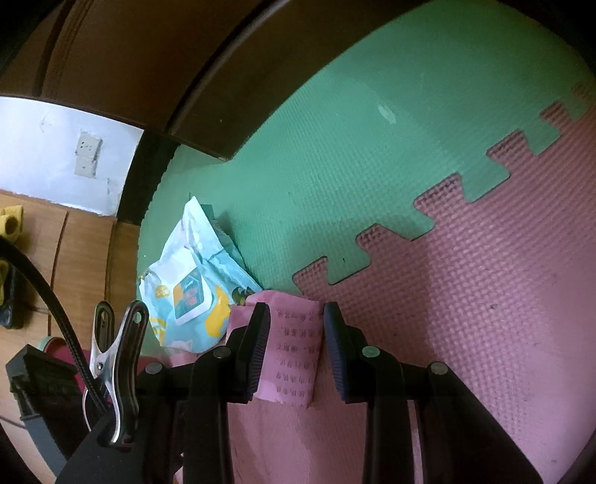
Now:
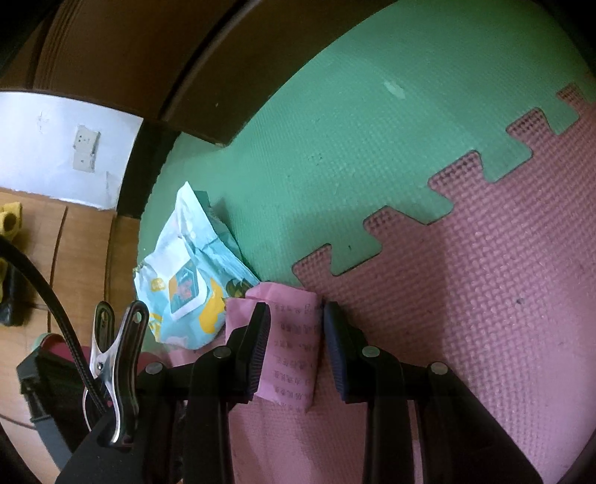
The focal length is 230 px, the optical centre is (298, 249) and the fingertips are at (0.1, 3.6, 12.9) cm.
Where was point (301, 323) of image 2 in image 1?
[302, 326]
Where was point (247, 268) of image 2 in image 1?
[251, 277]
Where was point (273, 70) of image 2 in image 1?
[276, 88]
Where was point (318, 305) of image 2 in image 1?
[319, 312]
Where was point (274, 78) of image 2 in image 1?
[276, 95]
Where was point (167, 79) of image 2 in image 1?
[174, 94]
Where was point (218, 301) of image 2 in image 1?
[223, 307]
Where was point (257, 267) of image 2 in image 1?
[260, 276]
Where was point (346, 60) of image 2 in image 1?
[345, 82]
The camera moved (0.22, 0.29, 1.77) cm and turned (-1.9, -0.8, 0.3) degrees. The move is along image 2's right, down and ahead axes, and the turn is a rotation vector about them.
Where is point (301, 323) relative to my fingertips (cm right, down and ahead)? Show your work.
In image 1: (302, 326)
Lens distortion: small
With the camera's turn undone = (302, 326) rotated by (1.9, 0.8, -0.3) degrees = (306, 318)
Parallax in x = 306 - 301 = 5 px, too small to triangulate
Depth by eye ~ 12.3 cm
Right of the camera = (x - centre x) * depth / focal length = (301 - 298) * 12.3 / 230 = 0.2 cm
Down from the camera = (y - centre y) * depth / focal length = (323 - 249) * 12.3 / 230 = 4.0 cm
Offset = (right, down, depth) - fingertips = (0.2, 4.0, 12.3) - (0.1, 3.6, 12.9) = (0.1, 0.4, -0.6) cm
Between the fingers? yes
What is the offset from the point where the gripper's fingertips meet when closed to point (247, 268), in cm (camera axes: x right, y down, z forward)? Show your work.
In image 1: (251, 277)
Lens distortion: small
With the camera's turn undone = (251, 277) rotated by (1.9, 0.8, -0.3) degrees = (255, 269)
Parallax in x = 255 - 247 = 8 px, too small to triangulate
Depth by eye ~ 17.5 cm
Right of the camera = (x - centre x) * depth / focal length = (247 - 298) * 17.5 / 230 = -3.9 cm
Down from the camera = (y - centre y) * depth / focal length = (268 - 249) * 17.5 / 230 = 1.4 cm
Offset = (right, down, depth) - fingertips = (-3.9, 1.4, 17.5) - (0.1, 3.6, 12.9) = (-4.0, -2.2, 4.6) cm
Between the fingers? no
